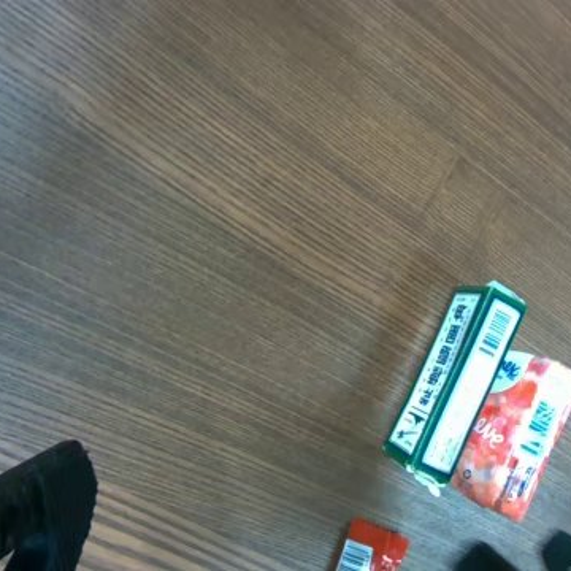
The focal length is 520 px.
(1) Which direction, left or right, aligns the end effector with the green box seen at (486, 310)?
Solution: Hmm, right.
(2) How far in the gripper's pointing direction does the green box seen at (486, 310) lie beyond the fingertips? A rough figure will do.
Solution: 14 centimeters or so.
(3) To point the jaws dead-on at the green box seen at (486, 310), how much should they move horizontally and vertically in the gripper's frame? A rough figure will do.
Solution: Go 6 centimeters right and 5 centimeters down.
